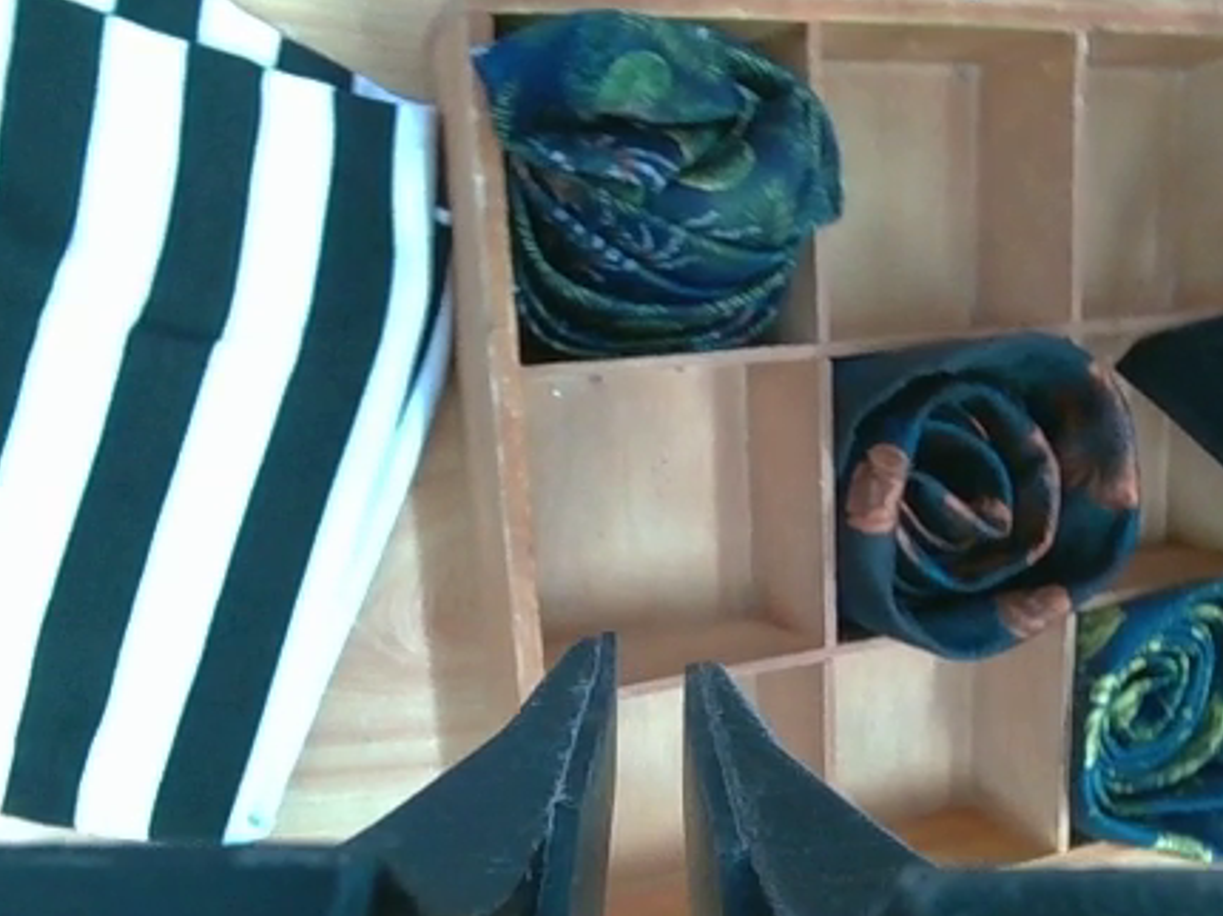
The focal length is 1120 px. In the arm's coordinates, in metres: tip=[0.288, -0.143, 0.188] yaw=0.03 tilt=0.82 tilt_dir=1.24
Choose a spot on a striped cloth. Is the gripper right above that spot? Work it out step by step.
Striped cloth: pixel (86, 320)
Going straight down, the gripper lands at: (646, 680)
Offset right in the picture ≈ -0.084 m
Offset up in the picture ≈ 0.055 m
Picture right, in the arm's axes = (cos(yaw), sin(yaw)) = (cos(0.03), sin(0.03)) = (1.000, 0.030)
Picture up, in the arm's axes = (-sin(yaw), cos(yaw)) = (-0.030, 1.000)
Move = offset right * picture right + offset up * picture up = -0.084 * (1.000, 0.030) + 0.055 * (-0.030, 1.000) = (-0.086, 0.052) m
Target = tip + move = (0.288, -0.143) + (-0.086, 0.052) = (0.202, -0.091) m
Length of the move = sqrt((-0.086)^2 + 0.052^2) = 0.100 m
Lined up (within 0.02 m)? 0.100 >= 0.02, so no
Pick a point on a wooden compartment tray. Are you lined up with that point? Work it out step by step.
Wooden compartment tray: pixel (985, 163)
Going straight down, the gripper lands at: (646, 680)
Offset right in the picture ≈ 0.172 m
Offset up in the picture ≈ 0.116 m
Picture right, in the arm's axes = (cos(yaw), sin(yaw)) = (cos(0.03), sin(0.03)) = (1.000, 0.030)
Picture up, in the arm's axes = (-sin(yaw), cos(yaw)) = (-0.030, 1.000)
Move = offset right * picture right + offset up * picture up = 0.172 * (1.000, 0.030) + 0.116 * (-0.030, 1.000) = (0.169, 0.121) m
Target = tip + move = (0.288, -0.143) + (0.169, 0.121) = (0.457, -0.022) m
Length of the move = sqrt(0.169^2 + 0.121^2) = 0.208 m
Lined up (within 0.02 m)? 0.208 >= 0.02, so no
